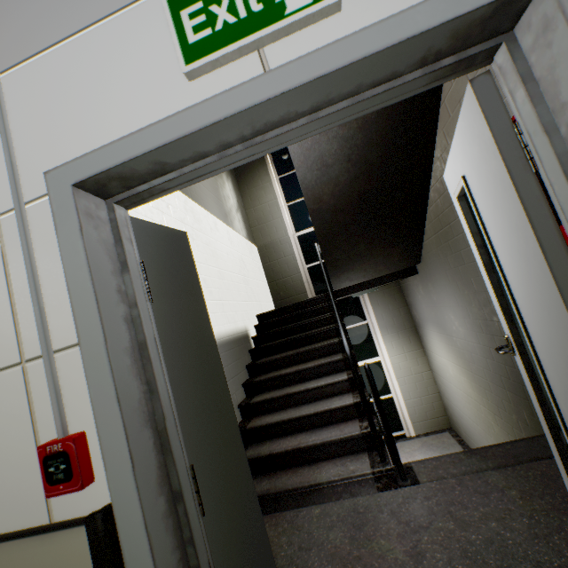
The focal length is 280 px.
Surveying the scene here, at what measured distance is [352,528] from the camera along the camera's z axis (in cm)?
196

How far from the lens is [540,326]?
1.10m

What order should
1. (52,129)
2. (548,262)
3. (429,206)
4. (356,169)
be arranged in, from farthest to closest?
1. (429,206)
2. (356,169)
3. (52,129)
4. (548,262)

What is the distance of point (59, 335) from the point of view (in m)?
0.88

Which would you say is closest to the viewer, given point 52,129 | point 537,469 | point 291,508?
point 52,129

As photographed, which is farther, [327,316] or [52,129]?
[327,316]

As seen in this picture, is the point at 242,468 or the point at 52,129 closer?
the point at 52,129

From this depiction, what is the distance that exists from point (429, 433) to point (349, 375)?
447 centimetres

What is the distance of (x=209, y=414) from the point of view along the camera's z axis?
1209 millimetres

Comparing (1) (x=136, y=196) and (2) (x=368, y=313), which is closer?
(1) (x=136, y=196)

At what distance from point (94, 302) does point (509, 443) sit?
3111 millimetres

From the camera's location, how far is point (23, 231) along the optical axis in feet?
2.97

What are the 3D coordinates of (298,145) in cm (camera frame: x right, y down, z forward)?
(15, -137, 283)

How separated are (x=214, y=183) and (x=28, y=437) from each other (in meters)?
5.14

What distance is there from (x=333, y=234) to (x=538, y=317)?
2.92 m

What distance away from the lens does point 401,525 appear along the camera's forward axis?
186 centimetres

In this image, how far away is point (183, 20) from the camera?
84 cm

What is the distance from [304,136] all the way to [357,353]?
21.2 ft

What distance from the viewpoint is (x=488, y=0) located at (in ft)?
2.30

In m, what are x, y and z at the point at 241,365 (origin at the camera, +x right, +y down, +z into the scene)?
(-0.58, 1.12, 3.90)

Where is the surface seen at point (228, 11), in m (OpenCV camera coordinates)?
(-0.16, -0.78, 0.81)

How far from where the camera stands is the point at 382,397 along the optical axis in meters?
6.64

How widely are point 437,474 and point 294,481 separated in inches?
45.1
